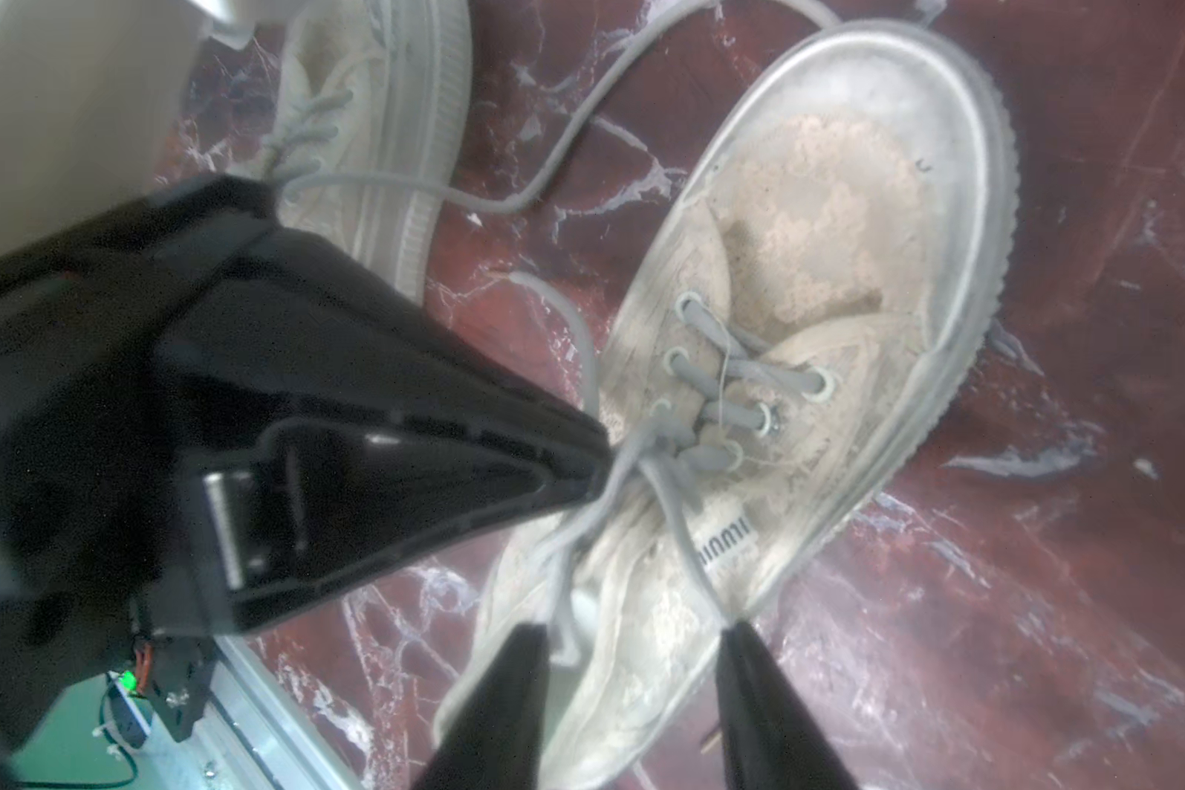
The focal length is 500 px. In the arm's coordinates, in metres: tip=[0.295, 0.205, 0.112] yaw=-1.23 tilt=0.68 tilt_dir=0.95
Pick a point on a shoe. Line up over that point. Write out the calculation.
Shoe: pixel (376, 63)
Where the gripper would land: (702, 574)
Offset right in the image ≈ -0.148 m
Offset up in the image ≈ 0.181 m
Image right, in the arm's axes = (cos(yaw), sin(yaw)) = (cos(-1.23), sin(-1.23)) = (0.334, -0.942)
Image up, in the arm's axes = (-sin(yaw), cos(yaw)) = (0.942, 0.334)
Move = offset right × image right + offset up × image up = -0.148 × (0.334, -0.942) + 0.181 × (0.942, 0.334) = (0.121, 0.200) m
New position = tip + move = (0.295, 0.205) + (0.121, 0.200) = (0.416, 0.405) m
Distance to move = √(0.121² + 0.200²) = 0.234 m
Lined up to begin with (within 0.02 m)? 0.234 ≥ 0.02, so no
